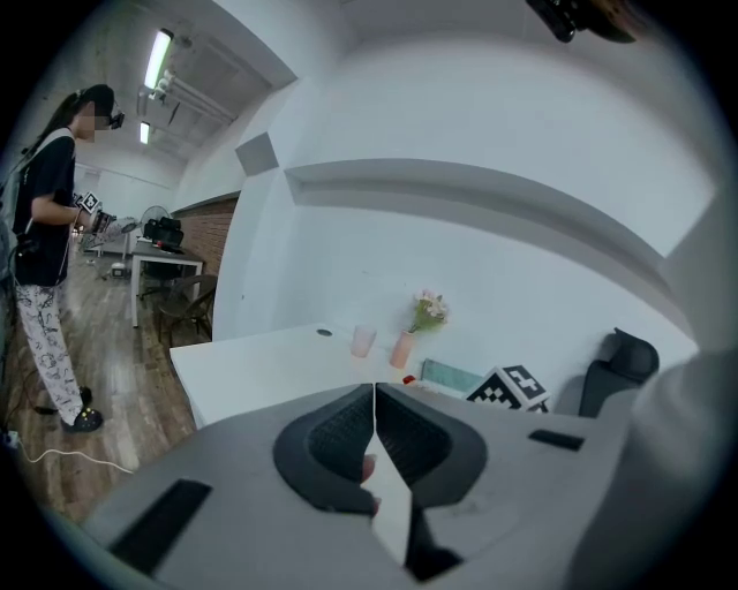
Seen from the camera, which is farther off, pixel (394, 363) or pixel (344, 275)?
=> pixel (344, 275)
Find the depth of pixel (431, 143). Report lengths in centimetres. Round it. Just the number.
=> 49
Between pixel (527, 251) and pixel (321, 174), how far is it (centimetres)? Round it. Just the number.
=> 98
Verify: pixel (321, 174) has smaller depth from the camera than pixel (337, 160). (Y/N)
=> N
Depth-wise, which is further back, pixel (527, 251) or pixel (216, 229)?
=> pixel (216, 229)
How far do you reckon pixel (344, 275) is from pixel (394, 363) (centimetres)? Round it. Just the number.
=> 44
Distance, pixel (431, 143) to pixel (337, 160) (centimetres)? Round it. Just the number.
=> 39
